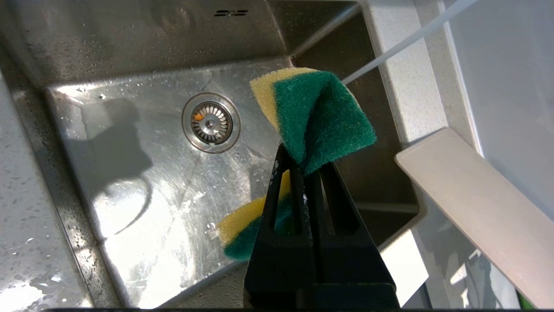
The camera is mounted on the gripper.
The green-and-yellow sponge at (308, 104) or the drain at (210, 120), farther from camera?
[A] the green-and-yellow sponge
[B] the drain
B
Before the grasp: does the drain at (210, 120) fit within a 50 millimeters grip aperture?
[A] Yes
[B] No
B
